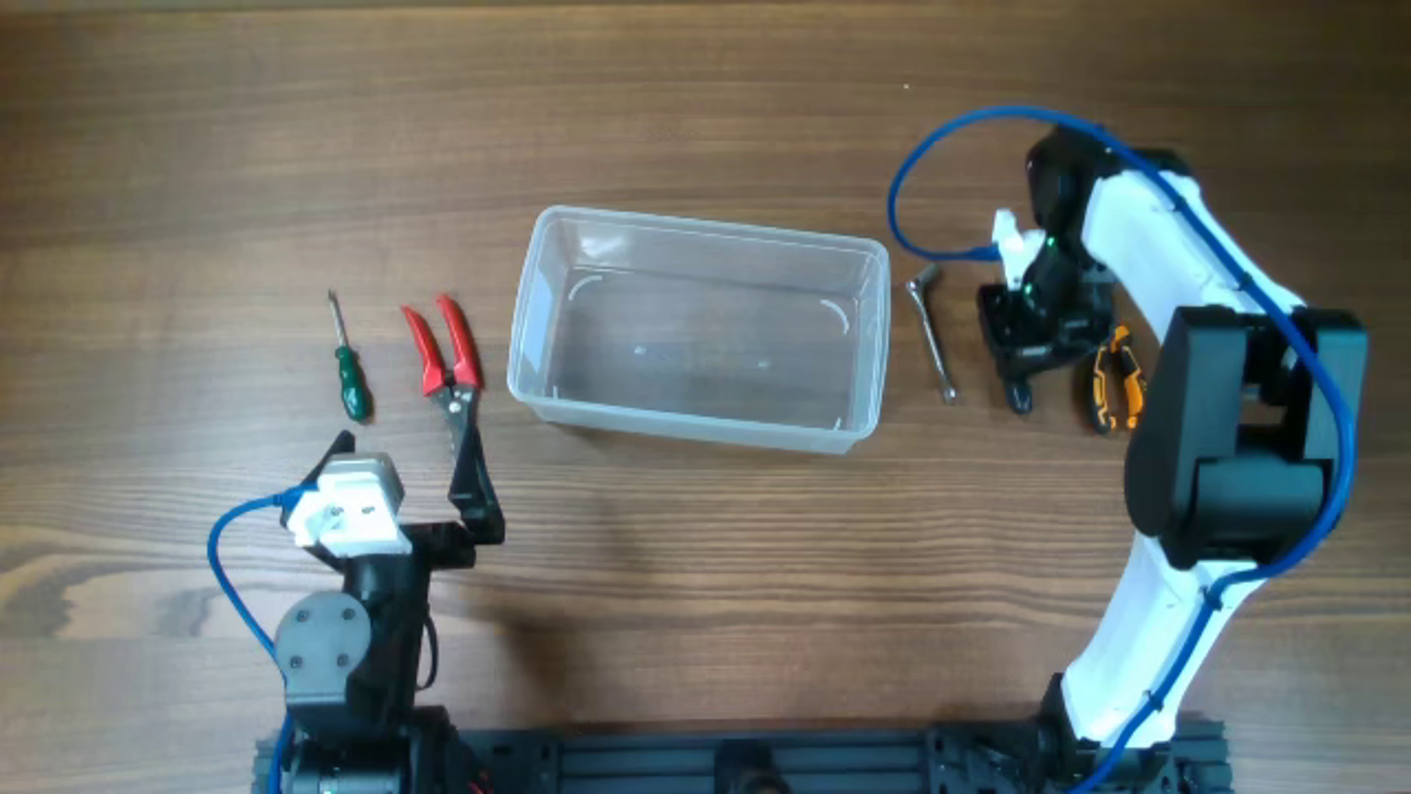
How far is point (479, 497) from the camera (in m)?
0.691
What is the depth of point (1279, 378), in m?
0.541
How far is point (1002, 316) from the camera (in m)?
0.839
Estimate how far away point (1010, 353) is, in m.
0.834
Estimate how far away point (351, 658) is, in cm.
57.8
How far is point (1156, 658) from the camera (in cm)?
60.8
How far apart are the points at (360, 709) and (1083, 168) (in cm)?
57.9
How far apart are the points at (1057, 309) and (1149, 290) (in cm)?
19.4
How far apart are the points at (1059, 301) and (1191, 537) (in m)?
0.297
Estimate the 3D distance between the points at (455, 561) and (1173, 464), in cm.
47.3
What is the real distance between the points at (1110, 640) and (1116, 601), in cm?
2.8
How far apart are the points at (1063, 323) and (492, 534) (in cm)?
47.6
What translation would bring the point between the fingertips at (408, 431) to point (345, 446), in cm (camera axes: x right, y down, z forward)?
-4.8, 1.2, -0.1
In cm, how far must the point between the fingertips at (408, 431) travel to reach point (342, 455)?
5.3
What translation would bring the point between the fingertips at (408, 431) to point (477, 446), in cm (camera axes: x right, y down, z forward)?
5.4, 1.1, -1.0
